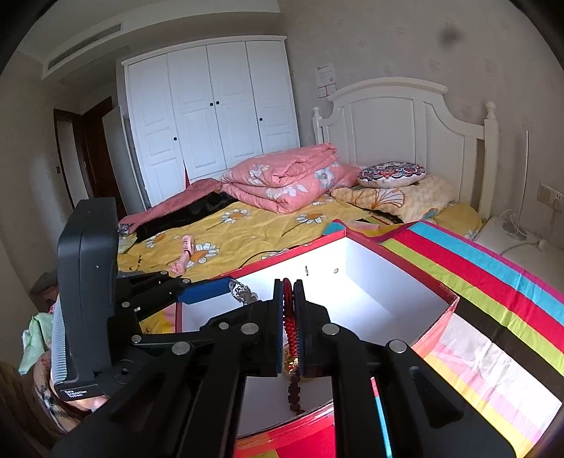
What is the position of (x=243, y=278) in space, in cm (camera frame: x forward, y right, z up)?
(29.6, -5.7, -6.6)

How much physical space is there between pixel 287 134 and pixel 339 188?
1427 millimetres

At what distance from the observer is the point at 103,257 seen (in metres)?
0.062

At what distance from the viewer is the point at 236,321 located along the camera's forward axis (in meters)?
0.149

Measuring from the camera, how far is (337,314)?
0.311m

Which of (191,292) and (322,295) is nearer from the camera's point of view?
(191,292)

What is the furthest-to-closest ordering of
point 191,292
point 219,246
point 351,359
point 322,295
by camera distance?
point 219,246
point 322,295
point 191,292
point 351,359

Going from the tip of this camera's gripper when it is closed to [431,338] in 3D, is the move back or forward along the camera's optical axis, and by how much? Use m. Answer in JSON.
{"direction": "forward", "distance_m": 0.037}

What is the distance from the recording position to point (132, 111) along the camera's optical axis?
59.26 inches

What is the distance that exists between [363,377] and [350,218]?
977 mm

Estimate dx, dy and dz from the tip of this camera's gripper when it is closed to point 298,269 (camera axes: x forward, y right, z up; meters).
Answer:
(0.203, 0.022, -0.022)

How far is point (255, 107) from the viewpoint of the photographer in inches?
79.96

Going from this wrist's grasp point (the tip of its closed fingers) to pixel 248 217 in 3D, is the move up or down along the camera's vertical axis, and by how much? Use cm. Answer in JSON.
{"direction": "up", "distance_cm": 11.3}

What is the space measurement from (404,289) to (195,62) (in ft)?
8.084

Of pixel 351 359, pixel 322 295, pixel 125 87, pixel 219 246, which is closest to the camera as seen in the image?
pixel 351 359

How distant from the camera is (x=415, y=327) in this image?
0.786ft

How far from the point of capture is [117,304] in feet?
0.414

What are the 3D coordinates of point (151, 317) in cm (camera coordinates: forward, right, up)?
(53.9, -40.8, -26.4)

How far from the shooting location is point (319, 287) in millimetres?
368

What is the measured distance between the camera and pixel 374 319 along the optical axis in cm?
28.6

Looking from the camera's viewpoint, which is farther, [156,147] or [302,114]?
[302,114]

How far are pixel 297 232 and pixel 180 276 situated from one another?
1.699ft

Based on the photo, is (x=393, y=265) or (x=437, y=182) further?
(x=437, y=182)

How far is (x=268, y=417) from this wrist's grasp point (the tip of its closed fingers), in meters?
0.183

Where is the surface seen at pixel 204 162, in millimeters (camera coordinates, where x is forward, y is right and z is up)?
(2051, -817, 707)

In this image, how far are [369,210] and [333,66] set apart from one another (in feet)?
4.491

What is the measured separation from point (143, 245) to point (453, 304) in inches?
50.81
